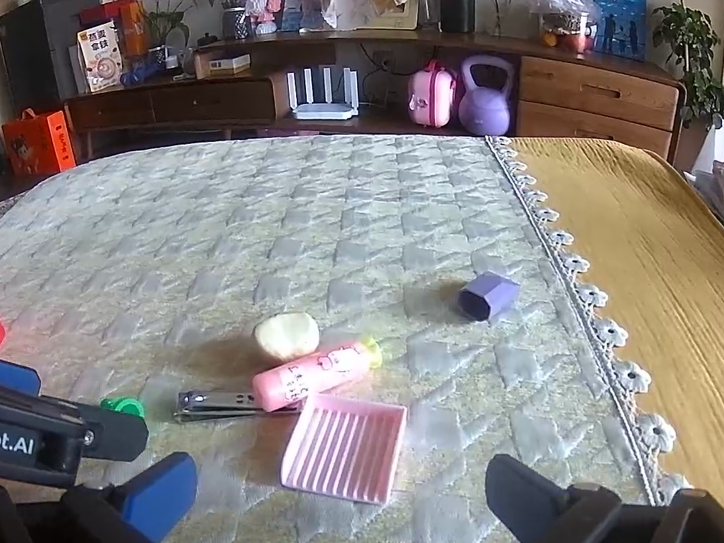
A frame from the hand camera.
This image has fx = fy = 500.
### Tell me if the pink scoop is wider than 30mm.
yes

### Determine the distance from the pink scoop located at (344, 448) to the wooden sideboard located at (593, 88). I need it in millimeters. Digits only.
1478

### what is distance of the pink scoop to the camera
I need it in millimeters. Digits only.
197

### depth from camera for the yellow tablecloth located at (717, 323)
I need it in millimeters. Digits only.
247

